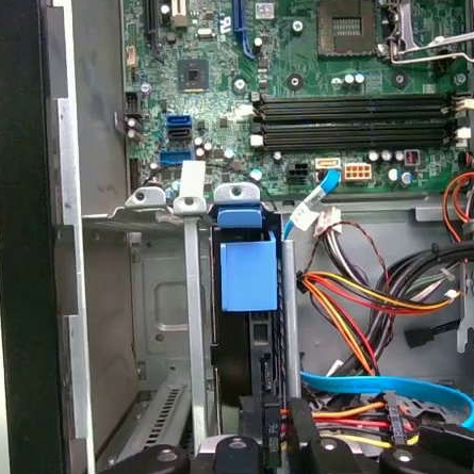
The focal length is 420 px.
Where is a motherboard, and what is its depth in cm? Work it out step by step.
Pixel: (276, 87)
Endpoints: (126, 94), (466, 94)
Apparent span = 466 - 126 = 340 px
Real span ≈ 23.5 cm
Distance from the camera = focal length × real span / apparent span = 420 × 23.5 / 340 = 29.0 cm
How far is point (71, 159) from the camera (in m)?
0.148
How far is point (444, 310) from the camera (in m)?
0.314
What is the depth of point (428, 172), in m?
0.301
